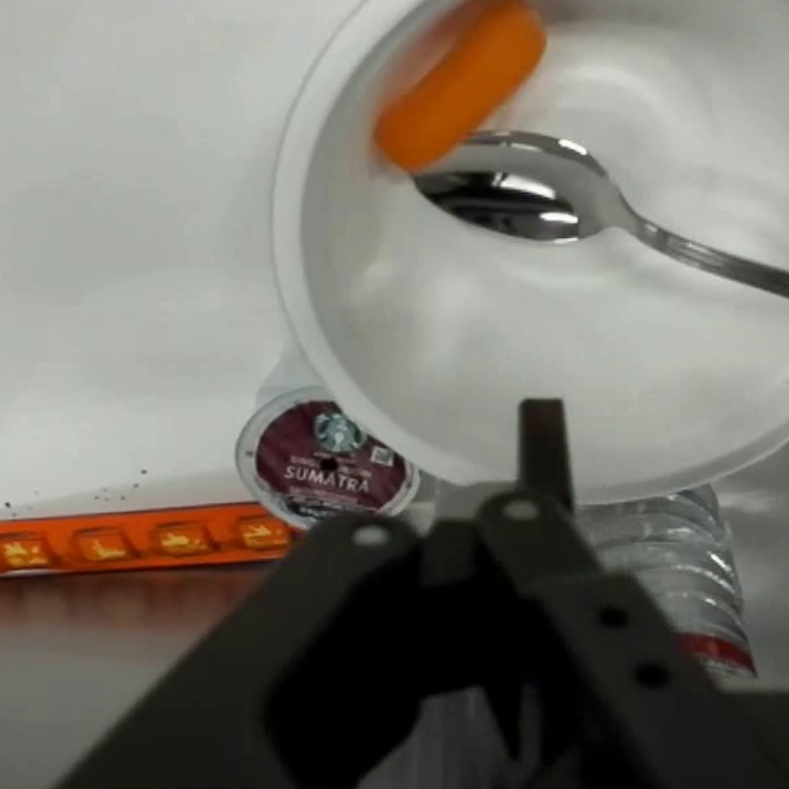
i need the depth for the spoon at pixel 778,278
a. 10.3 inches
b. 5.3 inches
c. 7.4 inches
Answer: a. 10.3 inches
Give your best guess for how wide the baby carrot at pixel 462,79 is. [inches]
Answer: 0.7 inches
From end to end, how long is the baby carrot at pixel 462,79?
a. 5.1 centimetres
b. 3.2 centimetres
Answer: a. 5.1 centimetres
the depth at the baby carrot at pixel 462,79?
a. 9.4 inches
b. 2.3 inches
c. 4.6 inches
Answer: a. 9.4 inches
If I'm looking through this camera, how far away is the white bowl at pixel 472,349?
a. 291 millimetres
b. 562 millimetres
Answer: a. 291 millimetres
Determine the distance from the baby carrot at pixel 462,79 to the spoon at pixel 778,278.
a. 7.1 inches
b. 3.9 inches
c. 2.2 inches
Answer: b. 3.9 inches
